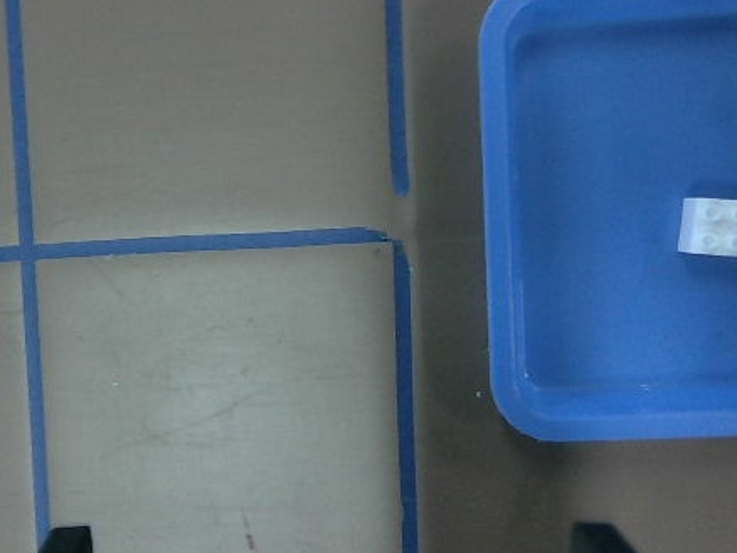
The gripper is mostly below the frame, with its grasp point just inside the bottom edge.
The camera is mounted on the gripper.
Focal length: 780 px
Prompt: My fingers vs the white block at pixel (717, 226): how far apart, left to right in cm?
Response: 24.1 right

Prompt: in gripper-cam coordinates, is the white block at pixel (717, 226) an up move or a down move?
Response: up

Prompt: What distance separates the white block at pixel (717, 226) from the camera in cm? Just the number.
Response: 44.6

